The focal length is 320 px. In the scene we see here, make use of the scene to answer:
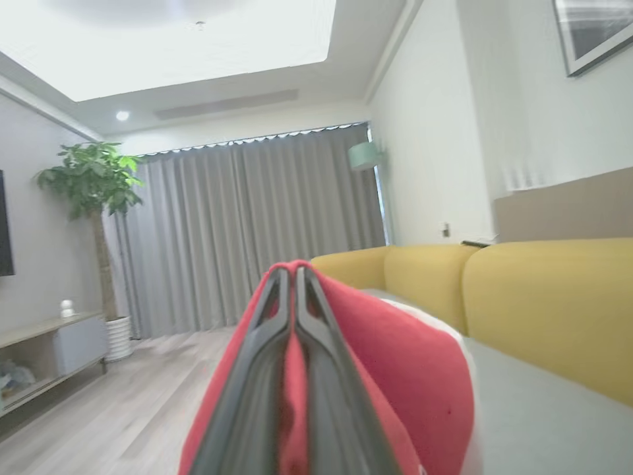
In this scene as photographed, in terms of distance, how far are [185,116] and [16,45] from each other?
155.4 centimetres

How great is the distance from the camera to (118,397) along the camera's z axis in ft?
6.094

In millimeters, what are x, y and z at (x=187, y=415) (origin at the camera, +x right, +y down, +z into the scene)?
(-659, 918, 1556)

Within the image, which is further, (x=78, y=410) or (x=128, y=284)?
(x=128, y=284)

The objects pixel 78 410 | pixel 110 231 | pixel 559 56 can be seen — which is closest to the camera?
pixel 559 56

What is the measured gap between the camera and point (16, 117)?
221.2cm

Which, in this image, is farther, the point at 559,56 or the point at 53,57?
the point at 53,57

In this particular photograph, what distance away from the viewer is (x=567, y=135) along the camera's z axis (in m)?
1.532

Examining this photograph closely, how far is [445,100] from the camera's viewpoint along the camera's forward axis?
204.4 cm

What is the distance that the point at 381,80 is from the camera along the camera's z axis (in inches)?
124.44

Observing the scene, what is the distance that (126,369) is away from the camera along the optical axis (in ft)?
7.766

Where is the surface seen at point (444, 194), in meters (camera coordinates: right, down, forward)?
(0.840, -0.284, 2.215)

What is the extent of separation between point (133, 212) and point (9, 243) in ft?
5.140

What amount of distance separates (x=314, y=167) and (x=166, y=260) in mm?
1938

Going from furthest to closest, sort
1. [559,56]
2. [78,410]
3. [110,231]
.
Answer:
1. [110,231]
2. [78,410]
3. [559,56]

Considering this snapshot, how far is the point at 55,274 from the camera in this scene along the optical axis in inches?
92.37

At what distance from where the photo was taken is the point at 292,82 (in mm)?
3111

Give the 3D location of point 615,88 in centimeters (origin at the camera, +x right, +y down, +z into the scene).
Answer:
(114.3, -57.2, 128.5)

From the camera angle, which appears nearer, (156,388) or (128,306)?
(156,388)

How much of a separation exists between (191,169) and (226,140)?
50.2cm

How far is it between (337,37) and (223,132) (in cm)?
155.4

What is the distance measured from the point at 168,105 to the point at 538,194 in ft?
10.239

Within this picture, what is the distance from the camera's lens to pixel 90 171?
2493mm
